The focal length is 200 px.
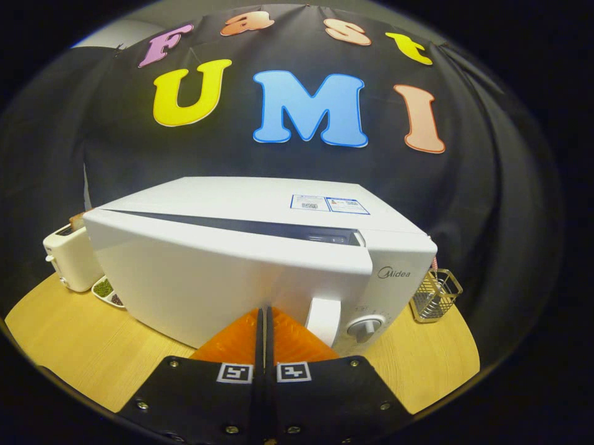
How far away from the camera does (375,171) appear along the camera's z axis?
0.562 metres

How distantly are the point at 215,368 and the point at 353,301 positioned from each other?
101 mm

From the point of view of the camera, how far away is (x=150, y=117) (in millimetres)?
506

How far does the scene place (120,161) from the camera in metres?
0.553

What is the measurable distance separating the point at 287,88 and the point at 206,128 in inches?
11.62

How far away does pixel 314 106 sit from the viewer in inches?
19.94

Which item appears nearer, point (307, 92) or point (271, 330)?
point (271, 330)

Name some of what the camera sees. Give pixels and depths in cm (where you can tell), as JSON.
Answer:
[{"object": "wooden table", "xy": [75, 352]}, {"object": "white handle", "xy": [325, 319], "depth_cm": 11.5}, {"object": "white toaster", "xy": [72, 259]}, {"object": "round knob", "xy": [365, 326], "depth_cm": 16.6}, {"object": "wire basket", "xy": [435, 295]}, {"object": "white microwave", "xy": [261, 201], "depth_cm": 20.7}]

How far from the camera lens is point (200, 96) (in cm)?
49.4

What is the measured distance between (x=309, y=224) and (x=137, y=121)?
0.842m

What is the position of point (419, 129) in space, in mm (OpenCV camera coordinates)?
(414, -344, 499)

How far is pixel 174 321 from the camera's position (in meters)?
0.185

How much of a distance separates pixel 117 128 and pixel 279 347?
0.992m

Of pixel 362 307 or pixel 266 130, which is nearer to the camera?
pixel 362 307

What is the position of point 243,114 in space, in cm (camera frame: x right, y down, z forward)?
(-14.8, -38.4, 52.0)

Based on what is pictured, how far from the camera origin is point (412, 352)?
0.243 metres

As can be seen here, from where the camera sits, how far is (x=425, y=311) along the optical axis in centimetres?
31.2

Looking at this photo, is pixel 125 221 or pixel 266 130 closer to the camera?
pixel 125 221
